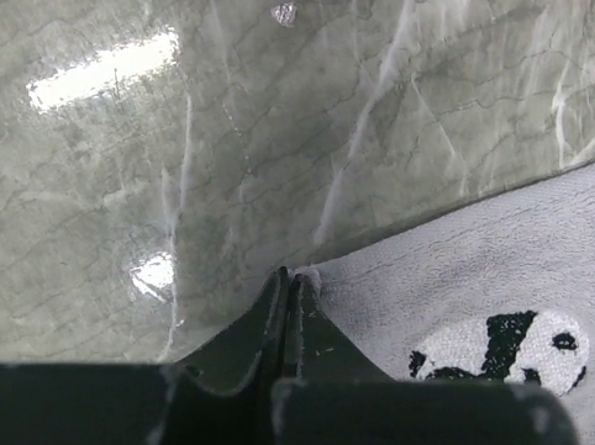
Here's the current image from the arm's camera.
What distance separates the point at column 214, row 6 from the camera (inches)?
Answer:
4.9 in
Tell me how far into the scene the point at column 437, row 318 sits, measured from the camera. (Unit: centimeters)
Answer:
16.2 cm
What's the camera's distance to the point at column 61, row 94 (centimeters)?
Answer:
12.7 cm
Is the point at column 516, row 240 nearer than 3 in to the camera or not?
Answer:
no
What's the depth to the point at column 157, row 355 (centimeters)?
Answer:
15.7 cm
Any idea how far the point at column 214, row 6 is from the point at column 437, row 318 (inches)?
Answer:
4.6 in
